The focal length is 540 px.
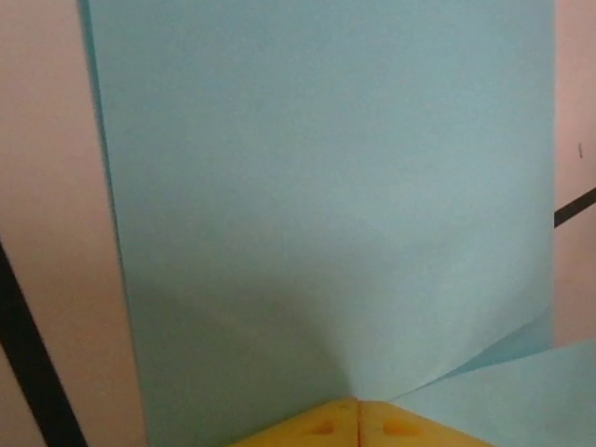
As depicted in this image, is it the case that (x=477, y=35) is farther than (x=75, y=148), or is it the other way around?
(x=477, y=35)

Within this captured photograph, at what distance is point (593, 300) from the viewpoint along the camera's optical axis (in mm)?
140

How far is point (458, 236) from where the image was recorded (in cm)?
10.6

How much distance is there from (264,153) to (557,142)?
7.9cm

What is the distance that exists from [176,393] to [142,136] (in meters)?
0.035

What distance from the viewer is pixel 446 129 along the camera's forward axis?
10.1cm

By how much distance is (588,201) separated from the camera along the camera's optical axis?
0.436ft

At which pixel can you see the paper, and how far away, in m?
(318, 149), 0.085 m

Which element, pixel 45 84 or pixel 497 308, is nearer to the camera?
pixel 45 84

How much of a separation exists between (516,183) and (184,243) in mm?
76

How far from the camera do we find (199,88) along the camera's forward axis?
0.241ft

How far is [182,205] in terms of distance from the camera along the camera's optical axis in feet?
0.241

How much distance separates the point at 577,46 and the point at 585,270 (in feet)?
0.187

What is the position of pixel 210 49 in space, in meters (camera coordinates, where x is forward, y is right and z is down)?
(0.074, -0.012, -0.023)

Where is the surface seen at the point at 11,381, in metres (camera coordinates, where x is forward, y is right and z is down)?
(0.064, -0.033, 0.018)

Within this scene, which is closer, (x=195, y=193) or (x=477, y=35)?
(x=195, y=193)

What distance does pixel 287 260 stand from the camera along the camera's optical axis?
8.4cm

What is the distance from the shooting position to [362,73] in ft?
0.290
